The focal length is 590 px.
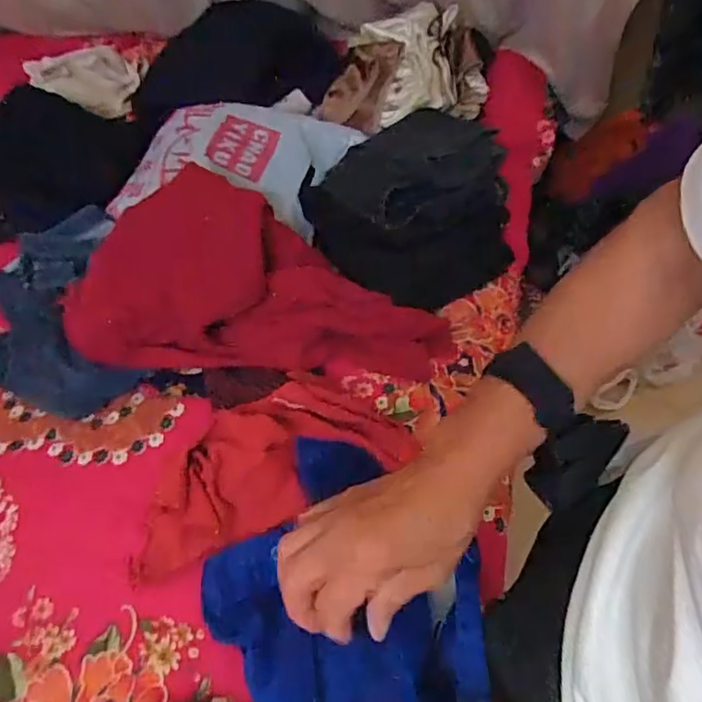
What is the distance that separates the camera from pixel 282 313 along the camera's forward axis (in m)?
0.792

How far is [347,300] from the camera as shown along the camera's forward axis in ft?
2.645

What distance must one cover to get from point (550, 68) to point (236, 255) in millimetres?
867

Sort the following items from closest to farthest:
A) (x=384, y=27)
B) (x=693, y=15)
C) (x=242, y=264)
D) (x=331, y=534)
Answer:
1. (x=331, y=534)
2. (x=242, y=264)
3. (x=384, y=27)
4. (x=693, y=15)

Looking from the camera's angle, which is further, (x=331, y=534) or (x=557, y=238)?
(x=557, y=238)

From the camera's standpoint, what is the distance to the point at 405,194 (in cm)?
81.4

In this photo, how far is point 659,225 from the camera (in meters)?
0.352

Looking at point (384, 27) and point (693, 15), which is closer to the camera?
point (384, 27)

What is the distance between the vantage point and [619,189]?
56.73 inches

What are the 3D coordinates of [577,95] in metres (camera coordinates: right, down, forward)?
(0.497, -0.561, 1.292)

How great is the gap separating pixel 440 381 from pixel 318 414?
0.600 feet

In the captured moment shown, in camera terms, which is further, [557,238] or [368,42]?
[557,238]

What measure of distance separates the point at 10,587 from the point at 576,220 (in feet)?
4.565

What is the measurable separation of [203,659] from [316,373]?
360 millimetres

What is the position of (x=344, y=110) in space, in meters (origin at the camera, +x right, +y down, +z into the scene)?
(-0.012, -0.431, 1.056)

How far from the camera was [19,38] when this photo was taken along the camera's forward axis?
125.7 cm

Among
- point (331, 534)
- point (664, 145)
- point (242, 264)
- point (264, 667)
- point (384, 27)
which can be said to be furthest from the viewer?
point (664, 145)

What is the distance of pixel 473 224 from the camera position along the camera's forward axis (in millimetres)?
901

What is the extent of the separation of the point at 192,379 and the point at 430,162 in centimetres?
43.9

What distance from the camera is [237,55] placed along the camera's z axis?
1.305 meters

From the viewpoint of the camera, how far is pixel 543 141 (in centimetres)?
108.3

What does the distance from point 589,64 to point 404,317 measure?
83.3cm

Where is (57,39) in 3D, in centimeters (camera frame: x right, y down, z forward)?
(-62.1, -65.9, 124.7)
